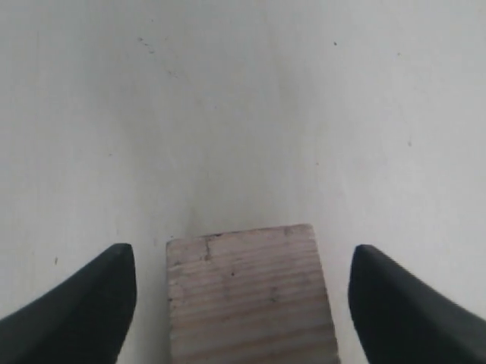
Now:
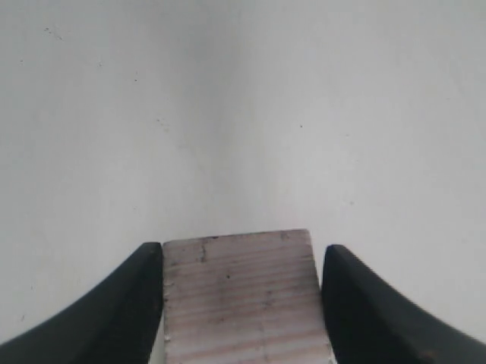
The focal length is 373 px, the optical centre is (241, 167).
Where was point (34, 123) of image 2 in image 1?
out of view
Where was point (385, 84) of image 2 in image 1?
out of view
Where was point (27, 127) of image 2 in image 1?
out of view
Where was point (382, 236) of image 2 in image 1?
[449, 185]
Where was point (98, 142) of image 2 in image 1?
[57, 67]
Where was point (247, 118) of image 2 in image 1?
[258, 33]
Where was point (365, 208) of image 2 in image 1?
[424, 148]
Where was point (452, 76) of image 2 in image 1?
out of view
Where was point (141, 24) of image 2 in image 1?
out of view
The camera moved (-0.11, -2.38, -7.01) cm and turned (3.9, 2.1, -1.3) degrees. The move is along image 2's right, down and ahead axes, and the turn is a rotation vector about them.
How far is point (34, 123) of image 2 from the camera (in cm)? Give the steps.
In image 1: out of view, so can't triangulate
Estimated depth ≈ 27.1 cm
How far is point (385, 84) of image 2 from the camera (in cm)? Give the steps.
In image 1: out of view, so can't triangulate
Estimated depth ≈ 31.4 cm
